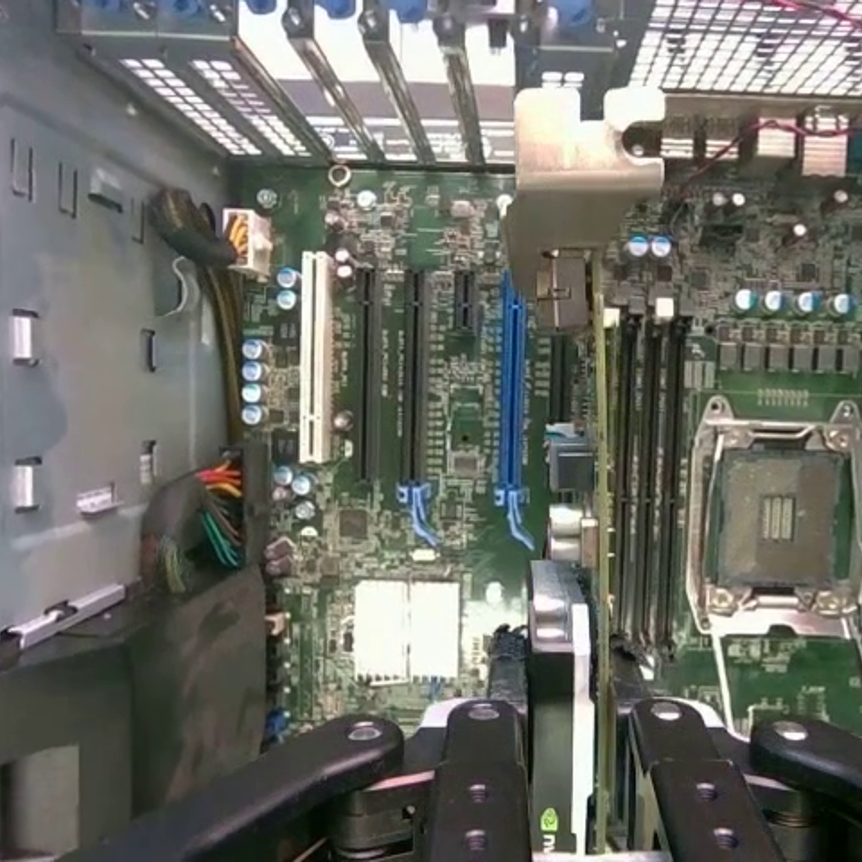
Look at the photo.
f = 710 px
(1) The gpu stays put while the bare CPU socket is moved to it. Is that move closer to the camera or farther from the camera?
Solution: closer
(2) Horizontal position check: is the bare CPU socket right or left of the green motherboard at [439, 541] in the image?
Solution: right
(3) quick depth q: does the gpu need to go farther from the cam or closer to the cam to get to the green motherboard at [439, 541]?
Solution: farther
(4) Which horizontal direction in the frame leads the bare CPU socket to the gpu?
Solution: left
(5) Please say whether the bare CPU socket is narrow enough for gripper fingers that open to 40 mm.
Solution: nope
